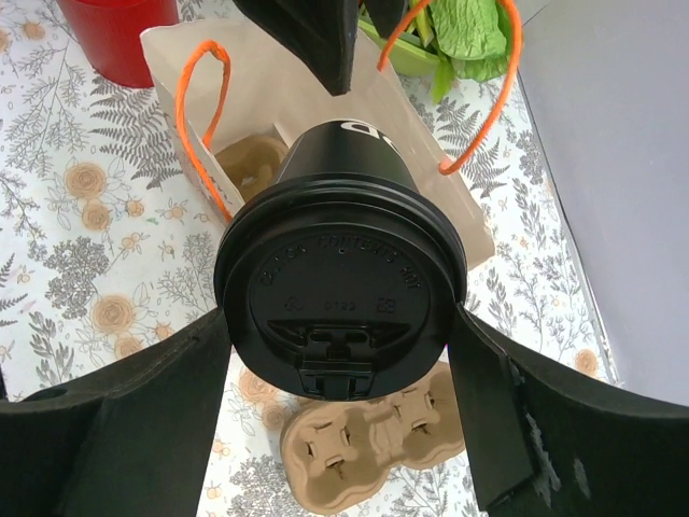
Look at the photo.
Looking through the camera, the surface at (666, 462) is about 0.05 metres away.
Measured in 3D, the distance from the surface at (537, 213) to the surface at (56, 112) is 0.61 metres.
Taking the surface at (437, 352) as the reference, the surface at (32, 43) is farther away by 0.31 metres.
Going straight from the surface at (666, 462) to the surface at (437, 352) covers 0.10 metres.
The surface at (537, 213) and the surface at (56, 112) differ in depth, and the closer of them is the surface at (56, 112).
The camera is separated from the surface at (187, 220) by 0.47 metres.
Straight-line distance, the surface at (609, 91) to the surface at (187, 220): 0.54 metres.
The distance between the camera and the surface at (609, 91) comes out to 0.53 metres.
